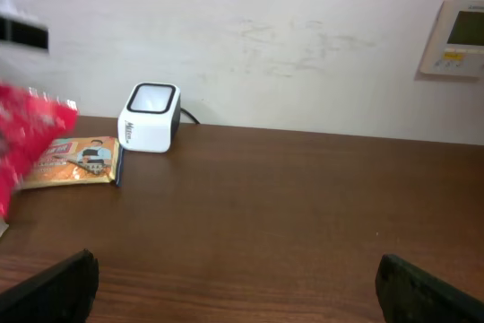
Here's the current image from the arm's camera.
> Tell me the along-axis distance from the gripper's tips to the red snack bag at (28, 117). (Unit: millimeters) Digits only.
226
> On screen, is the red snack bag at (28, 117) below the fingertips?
no
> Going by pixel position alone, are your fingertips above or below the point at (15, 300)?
above
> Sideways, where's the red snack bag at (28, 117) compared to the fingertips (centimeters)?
left 22
